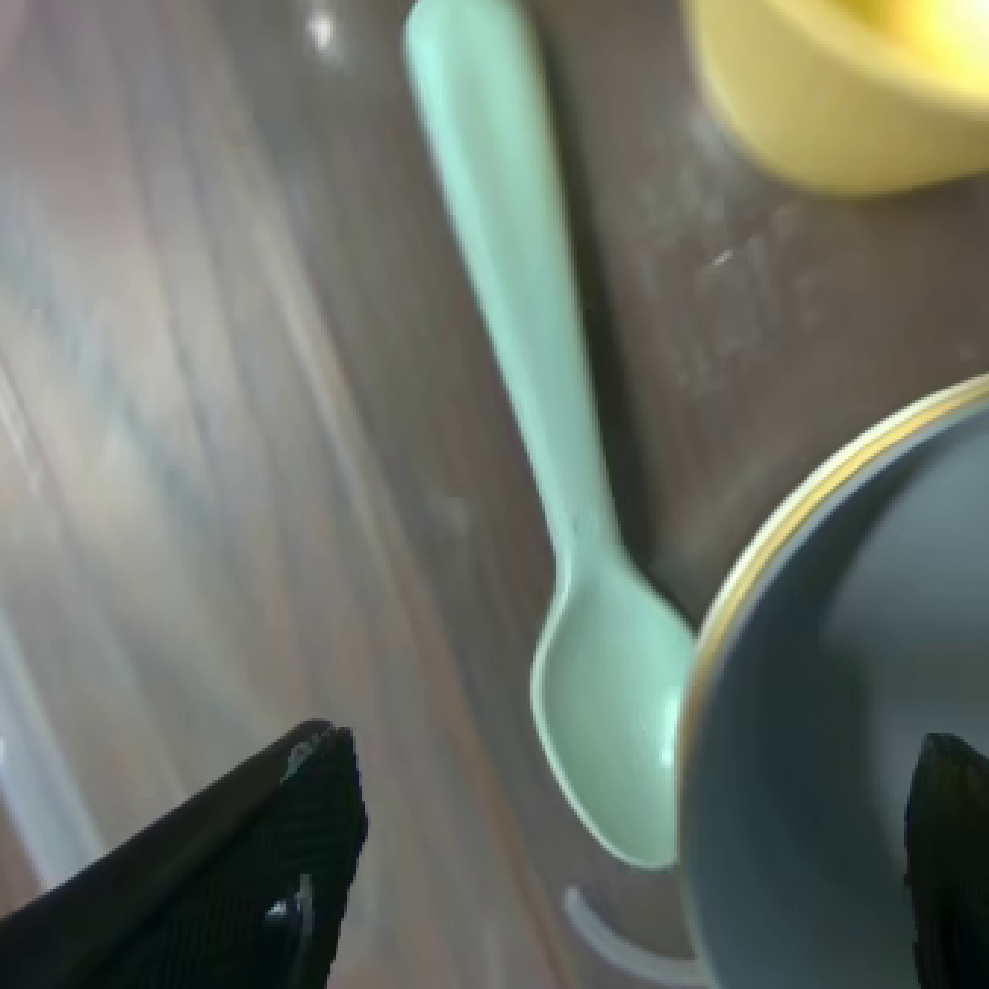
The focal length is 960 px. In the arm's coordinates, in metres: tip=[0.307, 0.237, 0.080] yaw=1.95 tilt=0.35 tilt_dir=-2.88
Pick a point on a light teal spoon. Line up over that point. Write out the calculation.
Light teal spoon: at (613, 640)
Where the gripper would land: (602, 603)
Error right in the image ≈ 0.002 m
Error up in the image ≈ -0.007 m
Image right, in the arm's axes = (cos(yaw), sin(yaw)) = (cos(1.95), sin(1.95)) = (-0.370, 0.929)
Image up, in the arm's axes = (-sin(yaw), cos(yaw)) = (-0.929, -0.370)
Move = error right × image right + error up × image up = 0.002 × (-0.370, 0.929) + (-0.007) × (-0.929, -0.370) = (0.006, 0.004) m
New position = tip + move = (0.307, 0.237) + (0.006, 0.004) = (0.313, 0.241) m
Length of the move = √(0.006² + 0.004²) = 0.007 m
Already lined up (within 0.02 m)? 0.007 < 0.02, so yes
